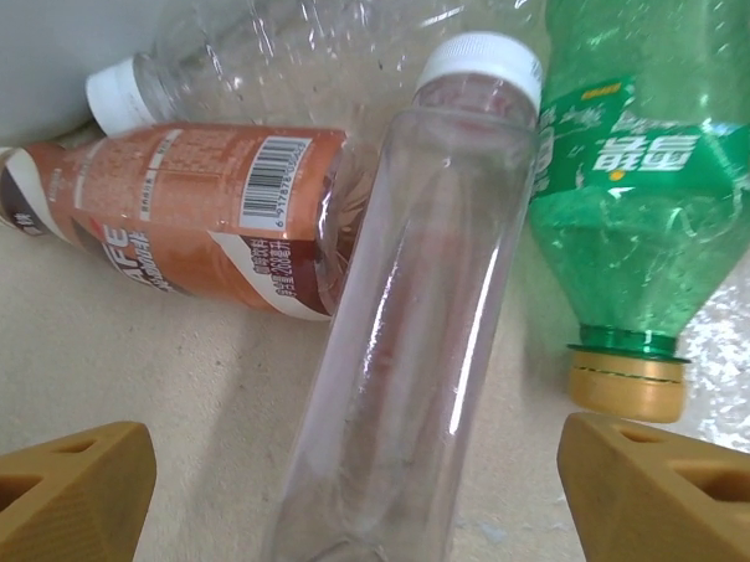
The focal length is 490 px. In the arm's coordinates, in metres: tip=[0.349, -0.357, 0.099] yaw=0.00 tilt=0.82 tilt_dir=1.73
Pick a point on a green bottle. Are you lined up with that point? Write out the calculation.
Green bottle: at (641, 207)
Where the gripper would land if lowered vertically: (367, 438)
Error right in the image: about 0.074 m
Error up in the image: about 0.058 m
Image right, in the arm's axes = (cos(yaw), sin(yaw)) = (cos(0.00), sin(0.00)) = (1.000, 0.000)
Image up, in the arm's axes = (-sin(yaw), cos(yaw)) = (0.000, 1.000)
Move = error right * image right + error up * image up = 0.074 * (1.000, 0.000) + 0.058 * (0.000, 1.000) = (0.074, 0.058) m
Goal = tip + move = (0.349, -0.357) + (0.074, 0.058) = (0.423, -0.299) m
Length of the move = sqrt(0.074^2 + 0.058^2) = 0.094 m
Lined up (within 0.02 m)? 0.094 >= 0.02, so no
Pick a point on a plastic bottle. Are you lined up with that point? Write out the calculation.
Plastic bottle: at (370, 493)
Where the gripper would land if lowered vertically: (367, 438)
Error right in the image: about 0.000 m
Error up in the image: about -0.012 m
Image right, in the arm's axes = (cos(yaw), sin(yaw)) = (cos(0.00), sin(0.00)) = (1.000, 0.000)
Image up, in the arm's axes = (-sin(yaw), cos(yaw)) = (0.000, 1.000)
Move = error right * image right + error up * image up = 0.000 * (1.000, 0.000) + (-0.012) * (0.000, 1.000) = (0.000, -0.012) m
Goal = tip + move = (0.349, -0.357) + (0.000, -0.012) = (0.349, -0.369) m
Length of the move = sqrt(0.000^2 + (-0.012)^2) = 0.012 m
Lined up (within 0.02 m)? 0.012 < 0.02, so yes
